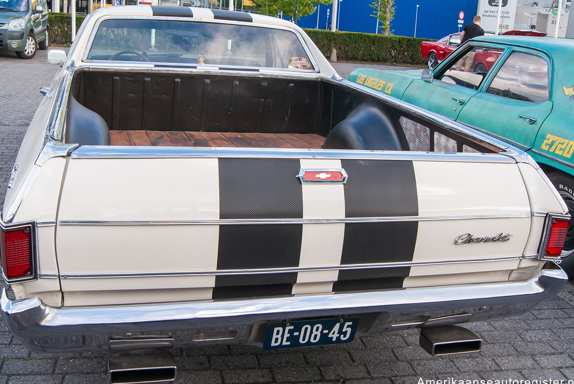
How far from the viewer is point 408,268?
2.23 m

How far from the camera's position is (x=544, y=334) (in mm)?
3308

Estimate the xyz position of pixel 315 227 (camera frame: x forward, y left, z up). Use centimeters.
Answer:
(206, -11, -14)

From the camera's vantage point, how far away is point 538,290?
2.40 m

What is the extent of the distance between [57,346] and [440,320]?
1547 millimetres

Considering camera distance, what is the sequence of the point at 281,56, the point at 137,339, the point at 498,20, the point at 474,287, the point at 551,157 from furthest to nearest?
the point at 498,20 → the point at 281,56 → the point at 551,157 → the point at 474,287 → the point at 137,339

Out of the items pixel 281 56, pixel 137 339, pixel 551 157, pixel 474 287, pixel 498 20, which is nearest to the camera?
pixel 137 339

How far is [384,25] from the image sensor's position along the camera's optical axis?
27.2 m

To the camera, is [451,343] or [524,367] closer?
[451,343]

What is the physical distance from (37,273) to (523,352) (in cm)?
261

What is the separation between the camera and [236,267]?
6.67 ft

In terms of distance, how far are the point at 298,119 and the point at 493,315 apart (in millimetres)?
2676

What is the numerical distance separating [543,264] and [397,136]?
129 centimetres

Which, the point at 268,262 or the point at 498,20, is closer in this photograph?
the point at 268,262

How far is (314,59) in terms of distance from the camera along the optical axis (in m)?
4.73

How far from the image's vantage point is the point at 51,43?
66.2 ft

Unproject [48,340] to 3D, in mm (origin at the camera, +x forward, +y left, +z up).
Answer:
(1918, 846, -527)

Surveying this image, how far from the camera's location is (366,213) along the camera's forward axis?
212 centimetres

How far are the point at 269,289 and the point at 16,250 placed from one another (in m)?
0.92

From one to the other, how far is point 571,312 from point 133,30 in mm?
3924

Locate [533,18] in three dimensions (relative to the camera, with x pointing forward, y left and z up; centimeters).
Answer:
(3028, -1370, 967)

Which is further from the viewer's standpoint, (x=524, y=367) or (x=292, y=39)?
(x=292, y=39)

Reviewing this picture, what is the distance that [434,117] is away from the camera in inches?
117
